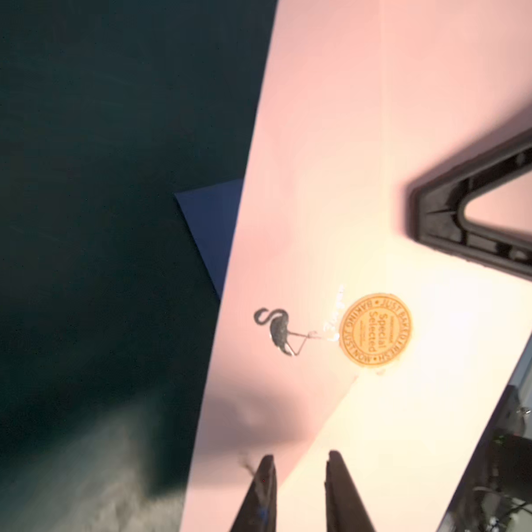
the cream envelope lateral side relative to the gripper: Right
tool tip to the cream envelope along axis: 35 mm
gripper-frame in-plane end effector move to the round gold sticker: Right by 26 mm / up by 33 mm
